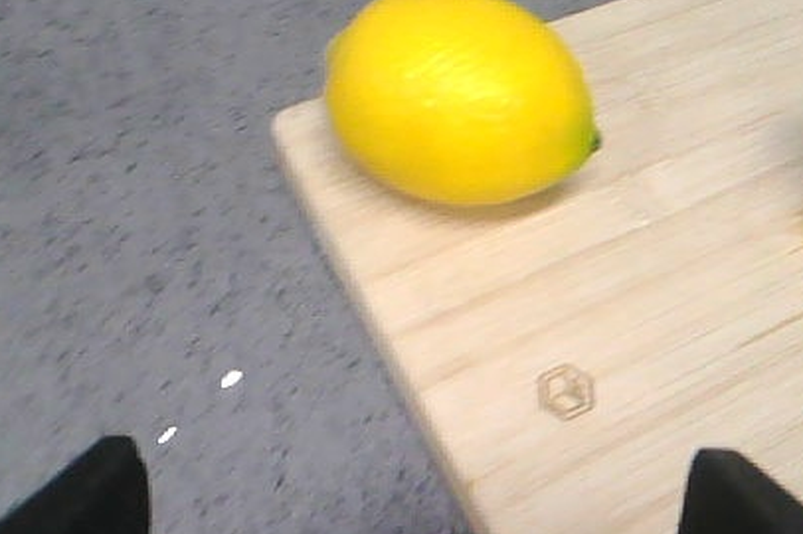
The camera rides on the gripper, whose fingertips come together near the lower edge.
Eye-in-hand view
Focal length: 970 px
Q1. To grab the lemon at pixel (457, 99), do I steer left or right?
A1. right

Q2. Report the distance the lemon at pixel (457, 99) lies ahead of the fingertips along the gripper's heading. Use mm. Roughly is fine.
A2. 179

